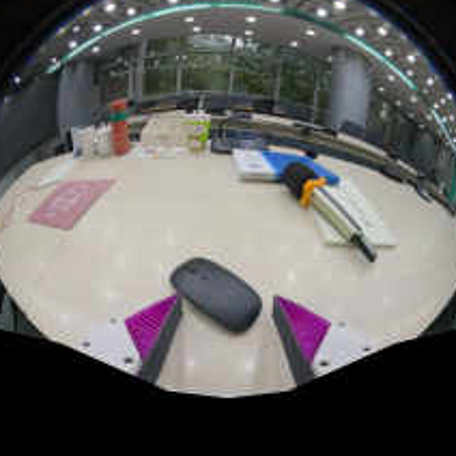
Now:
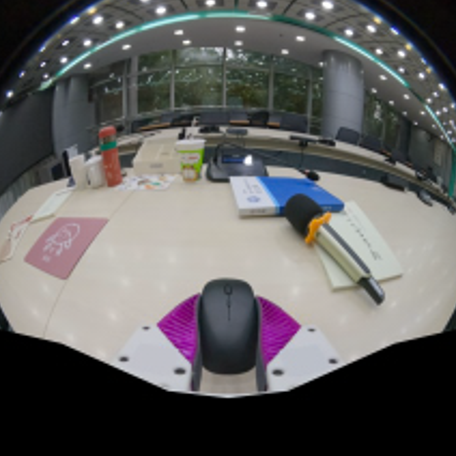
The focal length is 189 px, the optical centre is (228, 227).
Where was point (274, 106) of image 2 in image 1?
[280, 95]
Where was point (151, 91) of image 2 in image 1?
[157, 75]
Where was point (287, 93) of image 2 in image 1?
[294, 84]
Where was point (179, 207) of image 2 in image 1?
[184, 171]
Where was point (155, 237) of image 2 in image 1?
[161, 192]
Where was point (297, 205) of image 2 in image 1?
[294, 170]
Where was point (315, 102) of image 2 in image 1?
[321, 95]
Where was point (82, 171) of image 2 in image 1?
[91, 141]
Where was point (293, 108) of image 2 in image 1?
[299, 100]
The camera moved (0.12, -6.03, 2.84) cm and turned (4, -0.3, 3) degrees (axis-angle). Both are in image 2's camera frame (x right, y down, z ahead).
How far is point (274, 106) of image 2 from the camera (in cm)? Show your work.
Match in image 1: (280, 95)
Lens distortion: too large to triangulate
Depth by eye ~ 452.0 cm
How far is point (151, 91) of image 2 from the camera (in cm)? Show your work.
Match in image 1: (157, 75)
Lens distortion: too large to triangulate
Depth by eye ~ 379.8 cm
